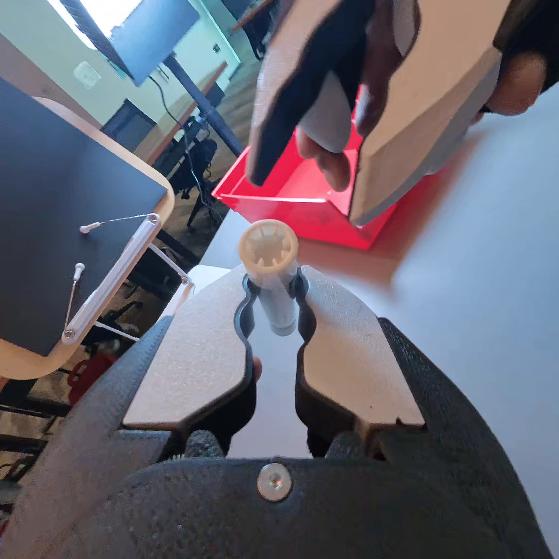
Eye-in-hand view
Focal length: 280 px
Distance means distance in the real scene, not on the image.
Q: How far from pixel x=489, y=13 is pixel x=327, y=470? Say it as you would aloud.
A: one hundred twenty millimetres
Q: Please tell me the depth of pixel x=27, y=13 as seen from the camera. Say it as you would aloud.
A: three thousand four hundred fifty-six millimetres
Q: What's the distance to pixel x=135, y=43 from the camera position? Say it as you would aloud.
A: five hundred twenty-three millimetres
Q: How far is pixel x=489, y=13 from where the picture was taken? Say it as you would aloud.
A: seventy-nine millimetres
